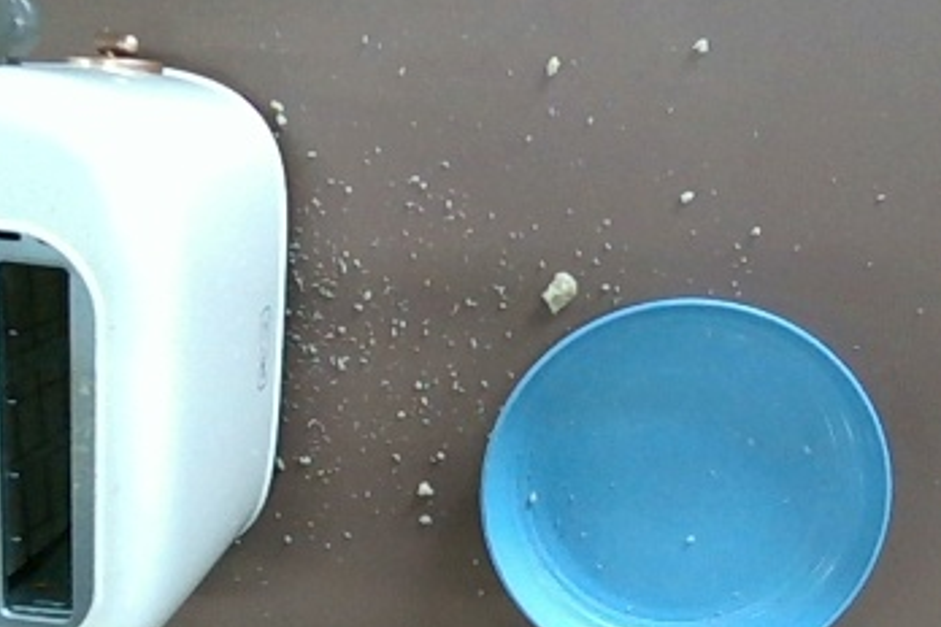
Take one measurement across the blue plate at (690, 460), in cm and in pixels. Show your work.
Physical size ≈ 19.6 cm
Opposite edges: (482, 491), (890, 491)
Size in pixels = 890 - 482 = 408 px
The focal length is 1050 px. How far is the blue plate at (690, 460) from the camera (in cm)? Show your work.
Distance = focal length × physical size / size in pixels = 1050 × 19.6 / 408 = 50.4 cm
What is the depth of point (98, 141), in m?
0.334
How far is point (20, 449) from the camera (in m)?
0.377
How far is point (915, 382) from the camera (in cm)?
51.5
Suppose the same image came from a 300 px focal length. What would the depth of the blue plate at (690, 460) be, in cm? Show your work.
Distance = focal length × physical size / size in pixels = 300 × 19.6 / 408 = 14.4 cm
